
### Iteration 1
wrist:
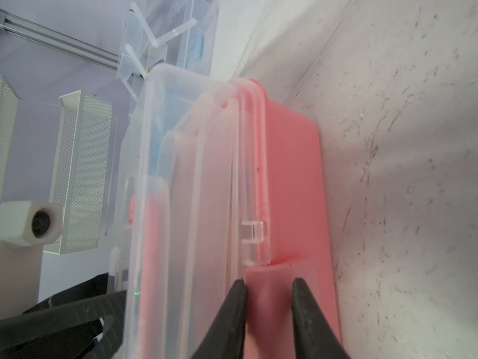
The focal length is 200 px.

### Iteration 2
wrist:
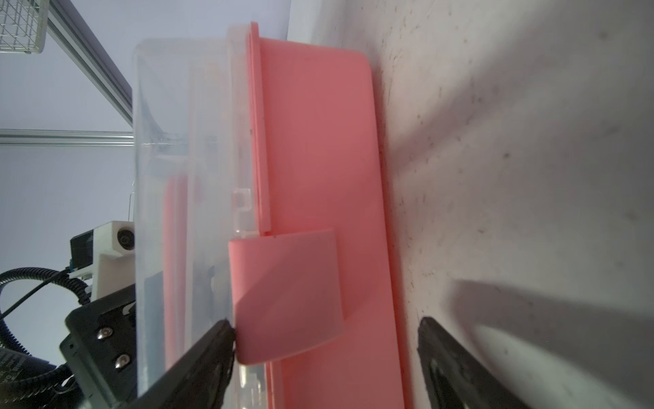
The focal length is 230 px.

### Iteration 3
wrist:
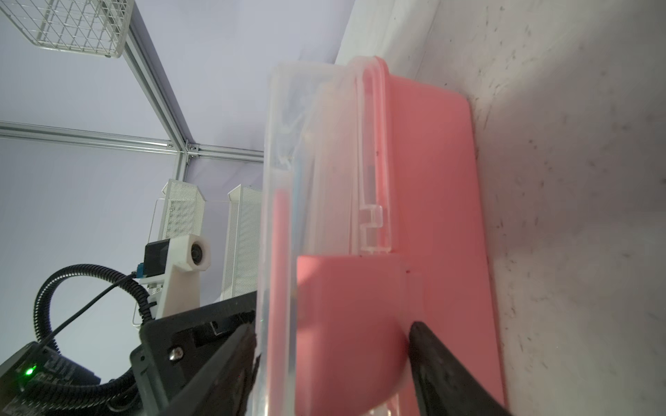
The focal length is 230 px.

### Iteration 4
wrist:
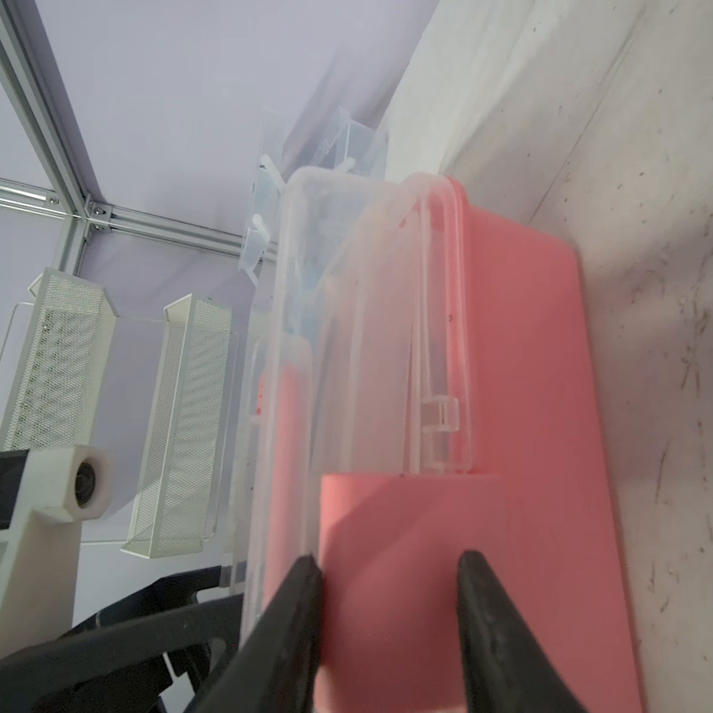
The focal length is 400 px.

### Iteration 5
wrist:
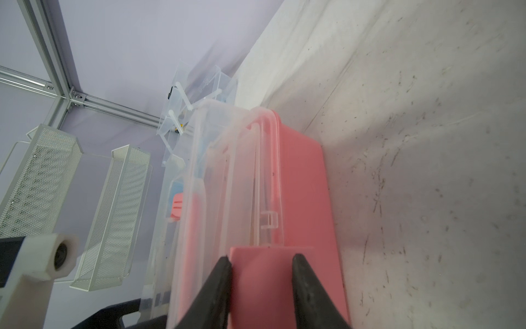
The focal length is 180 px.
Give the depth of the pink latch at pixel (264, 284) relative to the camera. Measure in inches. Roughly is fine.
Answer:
About 3 in
